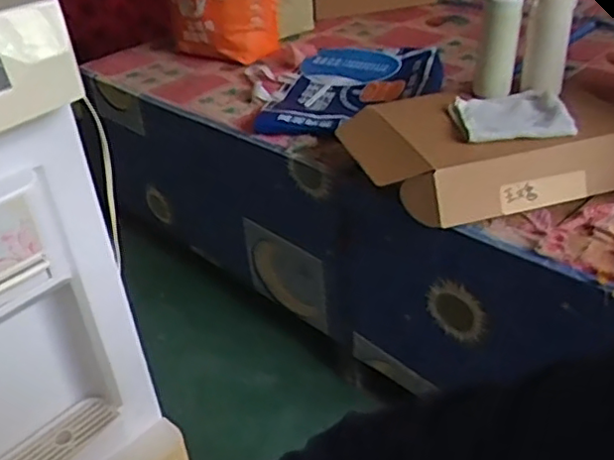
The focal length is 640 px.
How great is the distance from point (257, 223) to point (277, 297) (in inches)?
7.40

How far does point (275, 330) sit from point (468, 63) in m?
0.72

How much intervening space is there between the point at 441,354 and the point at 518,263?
0.27m

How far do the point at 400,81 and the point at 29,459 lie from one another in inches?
39.00

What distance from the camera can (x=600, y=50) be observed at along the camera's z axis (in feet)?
4.38

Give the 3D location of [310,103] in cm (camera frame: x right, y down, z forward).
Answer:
(0.8, -26.6, 134.0)

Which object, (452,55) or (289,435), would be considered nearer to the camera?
(289,435)

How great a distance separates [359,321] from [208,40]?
79.7 cm

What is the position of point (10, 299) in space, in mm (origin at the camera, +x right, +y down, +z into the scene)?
(-228, 54, 477)

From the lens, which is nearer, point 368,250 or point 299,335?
point 368,250

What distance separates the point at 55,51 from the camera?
0.41m

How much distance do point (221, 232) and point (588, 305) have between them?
2.876 feet

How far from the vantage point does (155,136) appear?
1.50 m

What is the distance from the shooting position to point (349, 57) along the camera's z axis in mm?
1442

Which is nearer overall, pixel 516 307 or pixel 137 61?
pixel 516 307

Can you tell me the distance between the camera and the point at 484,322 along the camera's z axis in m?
0.96

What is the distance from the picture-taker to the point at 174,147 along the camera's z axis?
4.822 ft

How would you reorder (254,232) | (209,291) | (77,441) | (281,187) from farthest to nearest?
(209,291), (254,232), (281,187), (77,441)

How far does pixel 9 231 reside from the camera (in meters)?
0.46

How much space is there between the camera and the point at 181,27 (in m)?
1.63

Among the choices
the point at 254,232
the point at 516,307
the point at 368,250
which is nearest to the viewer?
the point at 516,307

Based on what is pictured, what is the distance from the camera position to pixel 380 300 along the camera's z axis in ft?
3.72

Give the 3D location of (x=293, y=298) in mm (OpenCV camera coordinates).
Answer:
(-30, 146, 1343)
